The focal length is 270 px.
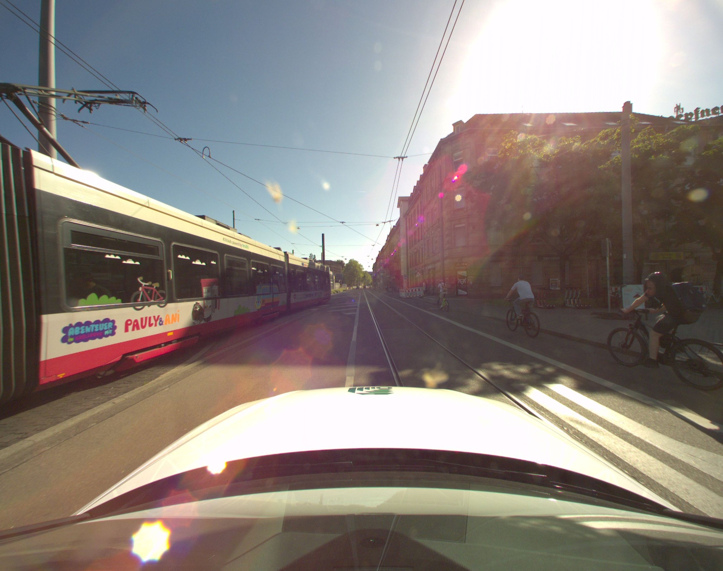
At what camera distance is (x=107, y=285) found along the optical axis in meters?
4.50

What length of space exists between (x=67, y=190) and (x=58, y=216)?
0.38m

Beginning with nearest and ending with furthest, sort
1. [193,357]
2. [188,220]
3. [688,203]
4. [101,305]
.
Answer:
[101,305] < [193,357] < [188,220] < [688,203]

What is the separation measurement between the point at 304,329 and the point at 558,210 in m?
16.4

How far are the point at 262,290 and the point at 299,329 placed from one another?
237 cm

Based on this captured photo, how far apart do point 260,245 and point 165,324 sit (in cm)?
565

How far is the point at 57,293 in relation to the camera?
3630 mm

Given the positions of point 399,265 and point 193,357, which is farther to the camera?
point 399,265

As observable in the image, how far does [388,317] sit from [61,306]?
10.5m

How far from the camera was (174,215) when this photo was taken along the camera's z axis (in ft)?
19.1

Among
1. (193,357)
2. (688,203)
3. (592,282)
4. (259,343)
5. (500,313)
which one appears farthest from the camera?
(592,282)

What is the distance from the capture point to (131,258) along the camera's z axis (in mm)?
4673

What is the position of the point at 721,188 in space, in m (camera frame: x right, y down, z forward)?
(21.16, -5.63, 16.13)

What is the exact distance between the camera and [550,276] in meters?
25.2

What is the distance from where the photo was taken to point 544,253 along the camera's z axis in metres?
25.0

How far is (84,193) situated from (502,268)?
27.0m

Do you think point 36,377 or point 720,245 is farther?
point 720,245

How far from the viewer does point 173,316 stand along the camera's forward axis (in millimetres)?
5597

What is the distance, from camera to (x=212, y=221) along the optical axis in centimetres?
817

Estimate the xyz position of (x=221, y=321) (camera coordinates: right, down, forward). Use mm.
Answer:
(-4021, 1040, 7513)

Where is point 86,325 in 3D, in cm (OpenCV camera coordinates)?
(-400, 59, 386)

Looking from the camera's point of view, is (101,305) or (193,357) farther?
(193,357)

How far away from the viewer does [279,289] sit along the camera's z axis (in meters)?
12.5
